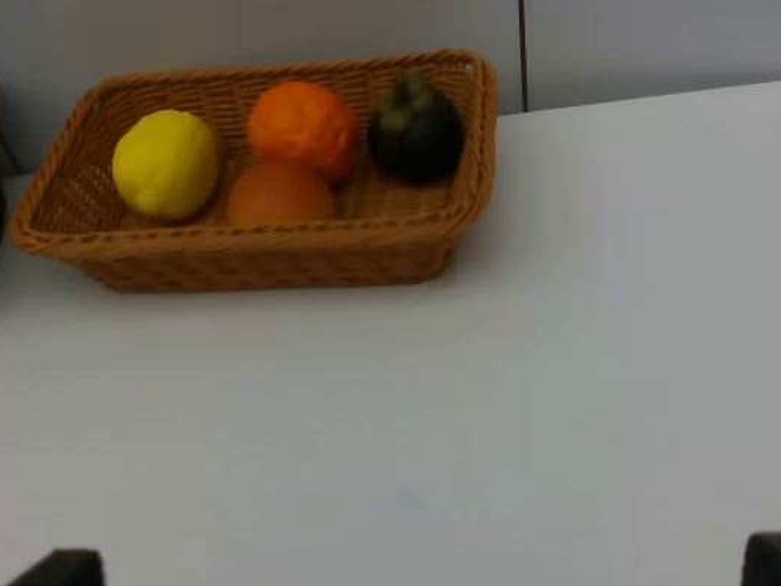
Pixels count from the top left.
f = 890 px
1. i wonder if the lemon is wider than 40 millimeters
Yes
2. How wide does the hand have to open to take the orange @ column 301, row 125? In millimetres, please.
70 millimeters
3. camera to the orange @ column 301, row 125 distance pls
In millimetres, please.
584 millimeters
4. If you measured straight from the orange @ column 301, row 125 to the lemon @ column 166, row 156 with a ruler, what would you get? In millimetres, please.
92 millimeters
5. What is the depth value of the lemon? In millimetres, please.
593 millimeters
